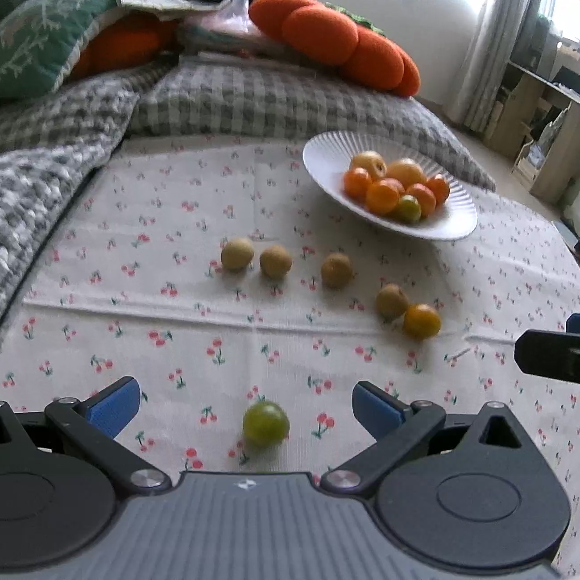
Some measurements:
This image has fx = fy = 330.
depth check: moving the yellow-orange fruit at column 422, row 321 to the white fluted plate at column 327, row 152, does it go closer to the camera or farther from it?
Farther

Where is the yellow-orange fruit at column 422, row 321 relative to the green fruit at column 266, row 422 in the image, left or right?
Right

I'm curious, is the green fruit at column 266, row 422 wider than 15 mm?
Yes

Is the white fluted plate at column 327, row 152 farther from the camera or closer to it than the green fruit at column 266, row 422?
Farther

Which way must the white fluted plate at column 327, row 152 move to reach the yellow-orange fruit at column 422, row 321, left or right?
Right

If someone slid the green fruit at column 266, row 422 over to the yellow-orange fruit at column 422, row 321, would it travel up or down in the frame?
Up

